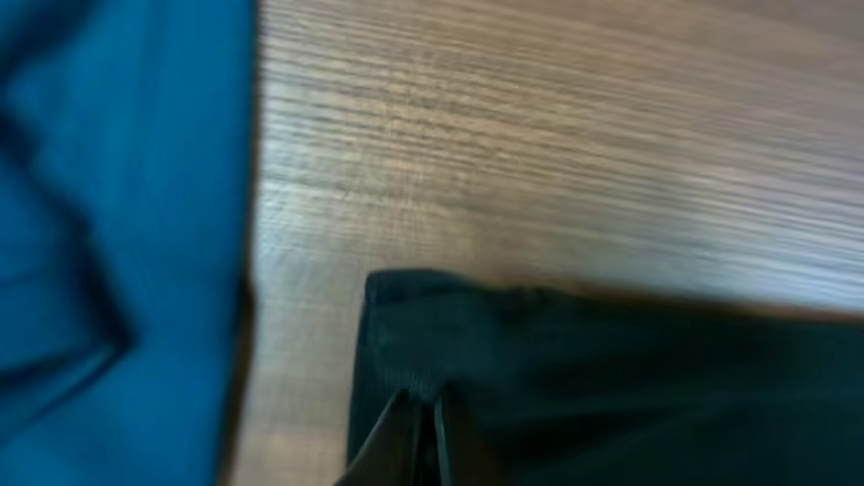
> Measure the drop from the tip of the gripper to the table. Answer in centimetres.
3.0 centimetres
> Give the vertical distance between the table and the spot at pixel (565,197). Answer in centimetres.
0.0 centimetres
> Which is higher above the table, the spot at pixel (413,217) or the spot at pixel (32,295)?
the spot at pixel (32,295)
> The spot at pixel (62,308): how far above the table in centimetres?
2.0 centimetres
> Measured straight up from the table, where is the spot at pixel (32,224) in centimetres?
1.7 centimetres
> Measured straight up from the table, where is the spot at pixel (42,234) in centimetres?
1.7 centimetres
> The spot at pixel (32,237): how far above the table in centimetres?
1.8 centimetres
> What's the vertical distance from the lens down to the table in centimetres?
12.4 centimetres
